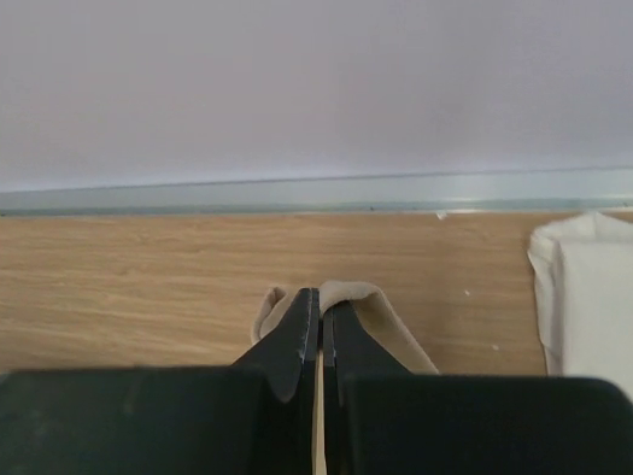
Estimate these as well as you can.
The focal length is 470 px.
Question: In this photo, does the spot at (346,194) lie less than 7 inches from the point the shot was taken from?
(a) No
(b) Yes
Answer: (a) No

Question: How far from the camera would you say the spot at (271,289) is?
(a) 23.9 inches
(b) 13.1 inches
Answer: (b) 13.1 inches

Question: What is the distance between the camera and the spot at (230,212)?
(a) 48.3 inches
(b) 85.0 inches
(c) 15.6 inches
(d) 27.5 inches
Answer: (c) 15.6 inches

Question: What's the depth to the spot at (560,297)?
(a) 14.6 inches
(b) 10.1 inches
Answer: (b) 10.1 inches

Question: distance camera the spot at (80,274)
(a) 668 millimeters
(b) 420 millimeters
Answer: (b) 420 millimeters

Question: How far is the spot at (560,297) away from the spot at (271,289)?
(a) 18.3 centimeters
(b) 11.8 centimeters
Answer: (a) 18.3 centimeters

